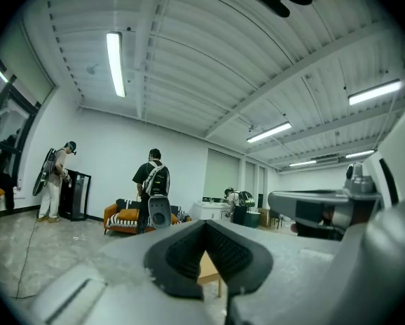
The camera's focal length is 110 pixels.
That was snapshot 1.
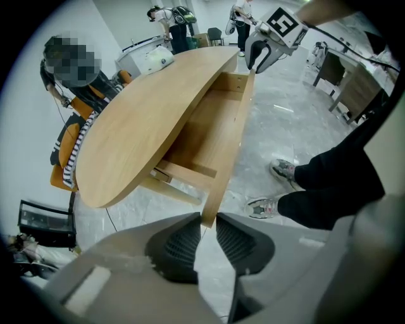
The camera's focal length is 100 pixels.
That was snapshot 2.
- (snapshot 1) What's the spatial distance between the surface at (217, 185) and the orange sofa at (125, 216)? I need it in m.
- Best guess: 2.6m.
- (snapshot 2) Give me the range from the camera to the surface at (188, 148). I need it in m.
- Maybe 0.2m.
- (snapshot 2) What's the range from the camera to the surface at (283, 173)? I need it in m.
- Estimated at 0.4m.
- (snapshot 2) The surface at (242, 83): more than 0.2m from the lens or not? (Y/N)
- Y
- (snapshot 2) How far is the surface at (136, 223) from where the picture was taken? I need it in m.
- The depth is 0.5m.
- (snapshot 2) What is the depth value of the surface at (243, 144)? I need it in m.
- The camera is 0.6m from the surface at (243, 144).
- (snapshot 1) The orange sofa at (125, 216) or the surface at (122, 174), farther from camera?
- I'd go with the surface at (122, 174).
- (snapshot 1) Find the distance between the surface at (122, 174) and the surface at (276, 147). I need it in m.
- About 4.5m.
